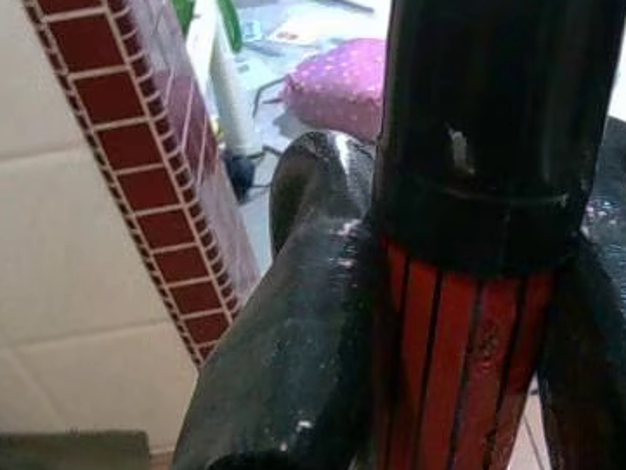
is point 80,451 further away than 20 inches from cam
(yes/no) Yes.
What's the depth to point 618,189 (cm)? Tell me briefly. Measured from the camera, point 618,189 is 7.6 centimeters away.
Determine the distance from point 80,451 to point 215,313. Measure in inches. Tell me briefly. Measured in 3D, the distance from point 80,451 to point 215,313 is 11.9 inches.
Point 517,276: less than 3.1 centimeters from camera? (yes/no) No.
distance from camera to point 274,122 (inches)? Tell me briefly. In this image, the depth of point 274,122 is roughly 56.4 inches.
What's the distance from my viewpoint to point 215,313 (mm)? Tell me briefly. From the lens, point 215,313 is about 756 millimeters away.
